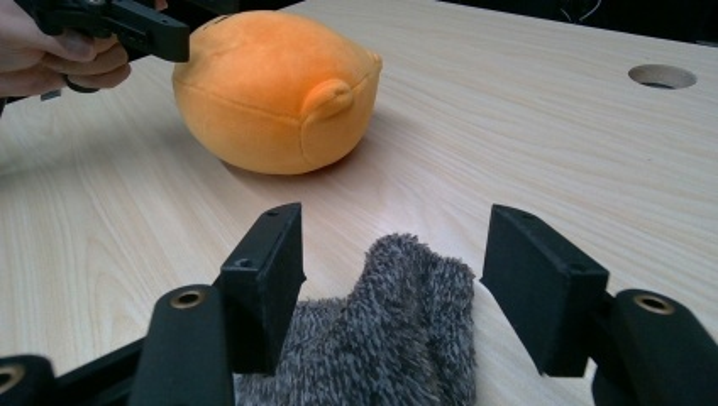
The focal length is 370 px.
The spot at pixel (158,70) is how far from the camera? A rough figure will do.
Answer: 0.49 m.
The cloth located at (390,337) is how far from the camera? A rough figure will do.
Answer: 0.12 m.
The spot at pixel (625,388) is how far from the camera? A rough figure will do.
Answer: 0.06 m.
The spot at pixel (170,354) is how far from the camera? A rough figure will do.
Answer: 0.05 m.
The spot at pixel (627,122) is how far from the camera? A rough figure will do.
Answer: 0.28 m.
